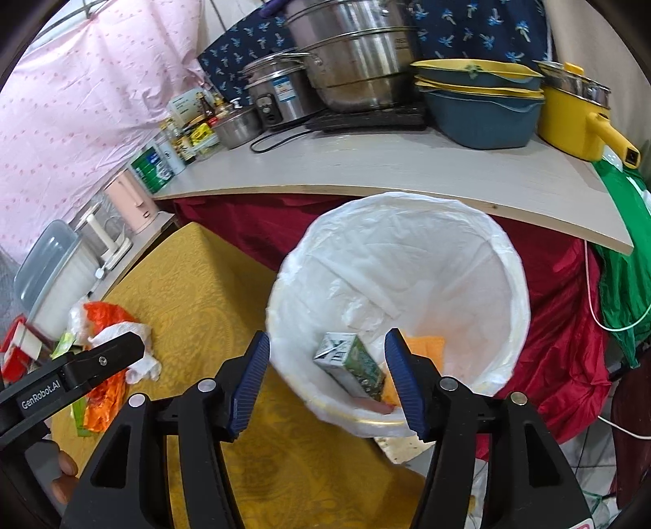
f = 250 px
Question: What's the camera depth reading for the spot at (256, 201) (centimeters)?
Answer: 65.1 centimeters

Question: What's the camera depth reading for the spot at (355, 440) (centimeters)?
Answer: 29.4 centimeters

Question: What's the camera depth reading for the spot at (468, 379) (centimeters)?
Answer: 26.6 centimeters

